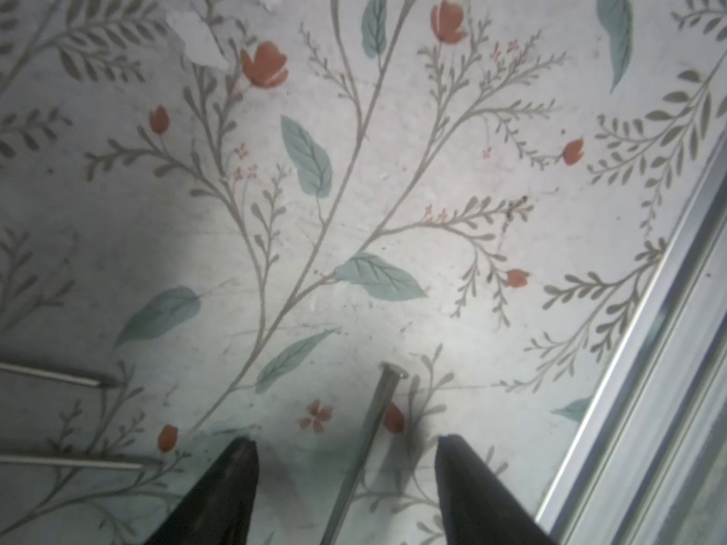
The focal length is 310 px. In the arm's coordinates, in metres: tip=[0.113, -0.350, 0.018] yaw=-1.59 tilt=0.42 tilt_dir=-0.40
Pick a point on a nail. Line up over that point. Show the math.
Nail: pixel (359, 455)
Spot straight below the gripper: (339, 437)
Gap right in the image ≈ 0.007 m
Gap up in the image ≈ -0.006 m
Image right, in the arm's axes = (cos(yaw), sin(yaw)) = (cos(-1.59), sin(-1.59)) = (-0.019, -1.000)
Image up, in the arm's axes = (-sin(yaw), cos(yaw)) = (1.000, -0.019)
Move = gap right × image right + gap up × image up = 0.007 × (-0.019, -1.000) + (-0.006) × (1.000, -0.019) = (-0.006, -0.007) m
New position = tip + move = (0.113, -0.350) + (-0.006, -0.007) = (0.107, -0.357) m
Length of the move = √((-0.006)² + (-0.007)²) = 0.009 m
Already lined up (within 0.02 m)? 0.009 < 0.02, so yes
